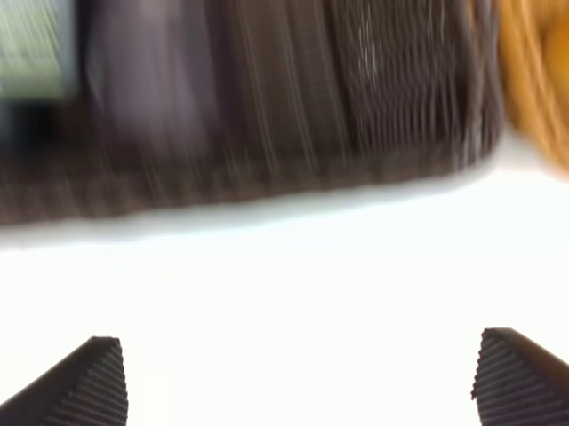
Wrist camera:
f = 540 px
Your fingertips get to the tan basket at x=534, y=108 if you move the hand 10.7 cm right, 2.5 cm up and 14.0 cm forward.
